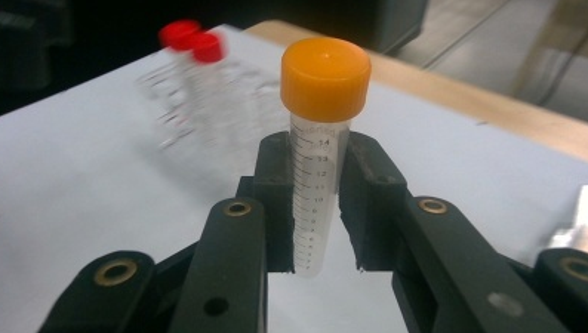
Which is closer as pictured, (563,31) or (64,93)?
(64,93)

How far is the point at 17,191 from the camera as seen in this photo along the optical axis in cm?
27.1

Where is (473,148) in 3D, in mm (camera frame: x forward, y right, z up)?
(301, 168, 17)

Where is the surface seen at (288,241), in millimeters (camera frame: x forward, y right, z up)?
(79, -1, -18)

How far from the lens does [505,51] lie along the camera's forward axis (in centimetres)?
190.5

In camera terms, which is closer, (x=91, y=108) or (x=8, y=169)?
(x=8, y=169)

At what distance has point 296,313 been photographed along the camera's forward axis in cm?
20.0

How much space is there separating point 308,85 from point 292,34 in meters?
0.504

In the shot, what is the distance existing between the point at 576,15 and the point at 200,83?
4.649 feet

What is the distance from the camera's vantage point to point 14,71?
12.0cm

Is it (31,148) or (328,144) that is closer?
(328,144)

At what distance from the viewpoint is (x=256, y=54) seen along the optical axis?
44.0cm

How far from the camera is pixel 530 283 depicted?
62 millimetres

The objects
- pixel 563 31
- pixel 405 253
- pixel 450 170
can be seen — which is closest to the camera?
pixel 405 253

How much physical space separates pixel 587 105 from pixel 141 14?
189.8 centimetres

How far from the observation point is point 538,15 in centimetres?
228.2

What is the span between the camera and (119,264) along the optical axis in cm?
6.0

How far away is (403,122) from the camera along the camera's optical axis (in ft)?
1.083

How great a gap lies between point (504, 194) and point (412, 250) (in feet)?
0.803

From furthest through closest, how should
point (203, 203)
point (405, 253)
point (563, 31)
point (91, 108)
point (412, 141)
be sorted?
1. point (563, 31)
2. point (91, 108)
3. point (412, 141)
4. point (203, 203)
5. point (405, 253)

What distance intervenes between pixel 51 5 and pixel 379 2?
1377 millimetres

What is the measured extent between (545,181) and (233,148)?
0.262 meters

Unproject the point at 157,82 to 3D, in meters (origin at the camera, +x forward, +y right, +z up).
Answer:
(0.260, -0.111, 0.069)
